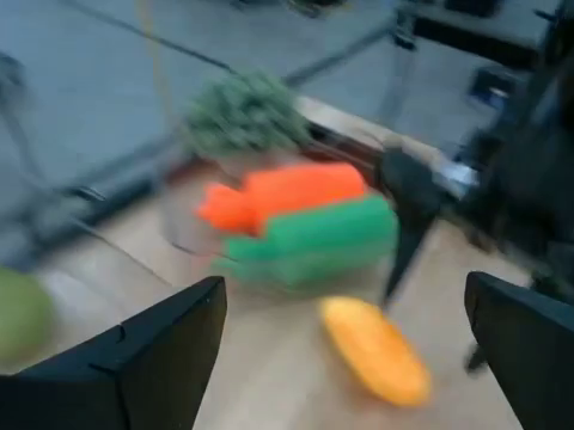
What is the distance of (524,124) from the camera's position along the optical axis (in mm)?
226

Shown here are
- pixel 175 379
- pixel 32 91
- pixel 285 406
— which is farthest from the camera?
pixel 32 91

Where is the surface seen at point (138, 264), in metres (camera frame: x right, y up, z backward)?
(-0.158, -0.053, -0.422)

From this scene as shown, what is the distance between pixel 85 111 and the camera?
2.29 m

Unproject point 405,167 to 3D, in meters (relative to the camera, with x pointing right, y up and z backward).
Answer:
(0.073, 0.029, -0.234)

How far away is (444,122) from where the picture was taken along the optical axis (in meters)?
2.46

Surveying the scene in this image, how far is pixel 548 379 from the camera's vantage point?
7.2 cm

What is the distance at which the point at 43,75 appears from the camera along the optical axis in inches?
101.34

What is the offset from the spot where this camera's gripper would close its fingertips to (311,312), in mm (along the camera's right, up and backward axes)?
(9, -79, -283)

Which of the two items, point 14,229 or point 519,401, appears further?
point 14,229

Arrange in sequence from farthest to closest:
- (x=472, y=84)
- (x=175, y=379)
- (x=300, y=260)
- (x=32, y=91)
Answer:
1. (x=472, y=84)
2. (x=32, y=91)
3. (x=300, y=260)
4. (x=175, y=379)

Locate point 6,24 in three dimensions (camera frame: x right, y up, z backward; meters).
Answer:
(-2.174, 1.483, -3.132)

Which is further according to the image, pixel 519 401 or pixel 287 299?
pixel 287 299

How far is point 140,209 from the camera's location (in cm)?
48.5

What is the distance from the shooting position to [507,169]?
0.22m

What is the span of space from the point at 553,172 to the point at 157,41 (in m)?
3.50

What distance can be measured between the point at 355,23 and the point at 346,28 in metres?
0.20

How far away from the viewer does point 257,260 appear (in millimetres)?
369

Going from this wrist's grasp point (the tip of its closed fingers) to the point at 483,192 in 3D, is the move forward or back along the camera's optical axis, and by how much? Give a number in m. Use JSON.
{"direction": "forward", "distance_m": 0.118}

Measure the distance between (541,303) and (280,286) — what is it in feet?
1.04

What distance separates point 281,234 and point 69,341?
0.21m

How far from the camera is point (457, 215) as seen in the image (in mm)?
243

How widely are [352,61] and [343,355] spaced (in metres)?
3.19

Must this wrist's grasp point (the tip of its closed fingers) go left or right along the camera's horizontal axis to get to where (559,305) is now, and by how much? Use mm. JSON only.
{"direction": "right", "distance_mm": 42}

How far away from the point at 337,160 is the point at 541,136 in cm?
37.4

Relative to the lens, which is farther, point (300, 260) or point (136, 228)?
point (136, 228)

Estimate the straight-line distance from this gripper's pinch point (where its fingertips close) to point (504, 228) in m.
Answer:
0.17
